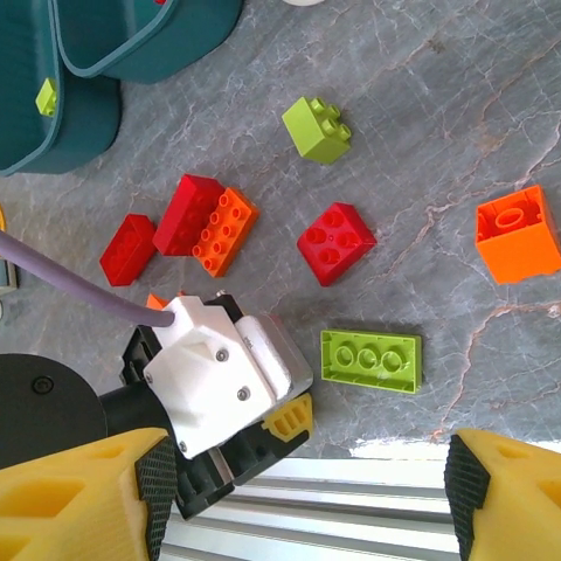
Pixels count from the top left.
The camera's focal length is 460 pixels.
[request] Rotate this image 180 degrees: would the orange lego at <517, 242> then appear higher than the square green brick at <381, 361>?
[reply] No
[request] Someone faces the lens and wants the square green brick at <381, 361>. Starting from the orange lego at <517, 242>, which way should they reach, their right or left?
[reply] Right
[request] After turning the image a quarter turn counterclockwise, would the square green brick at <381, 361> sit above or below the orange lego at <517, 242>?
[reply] Below
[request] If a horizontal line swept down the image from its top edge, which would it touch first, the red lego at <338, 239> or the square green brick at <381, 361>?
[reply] The red lego
